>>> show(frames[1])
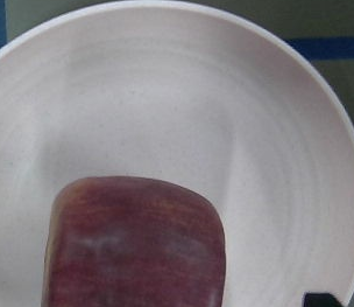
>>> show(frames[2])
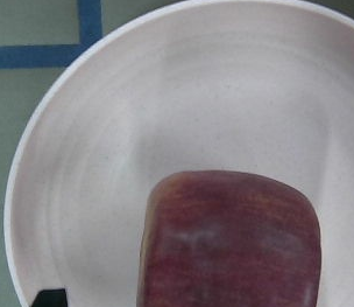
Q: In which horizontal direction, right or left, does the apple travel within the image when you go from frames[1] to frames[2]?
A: Right
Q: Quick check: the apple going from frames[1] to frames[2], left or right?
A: Right
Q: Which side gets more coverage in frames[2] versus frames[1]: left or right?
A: Left
